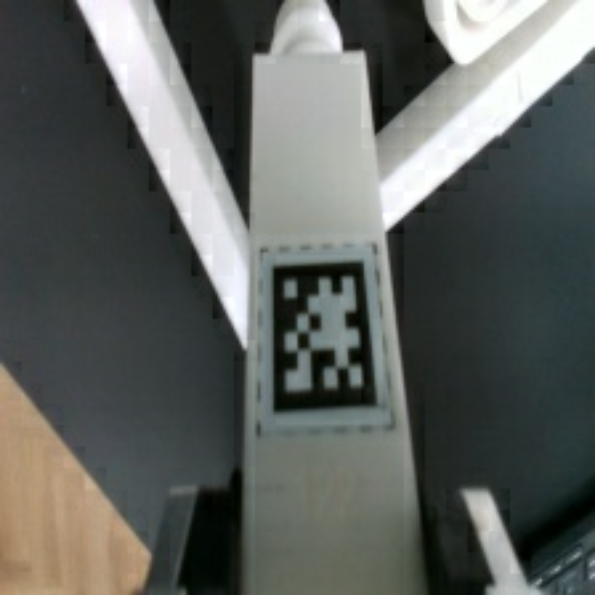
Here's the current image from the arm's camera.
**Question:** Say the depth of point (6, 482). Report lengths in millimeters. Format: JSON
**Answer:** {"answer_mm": 1528}

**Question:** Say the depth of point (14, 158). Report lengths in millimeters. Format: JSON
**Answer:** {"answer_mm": 238}

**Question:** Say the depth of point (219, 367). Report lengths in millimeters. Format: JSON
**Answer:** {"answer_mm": 316}

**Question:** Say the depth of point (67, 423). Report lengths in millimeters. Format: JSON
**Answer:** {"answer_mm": 312}

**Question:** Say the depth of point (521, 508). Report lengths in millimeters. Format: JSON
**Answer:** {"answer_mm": 442}

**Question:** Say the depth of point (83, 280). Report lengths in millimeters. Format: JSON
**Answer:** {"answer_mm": 273}

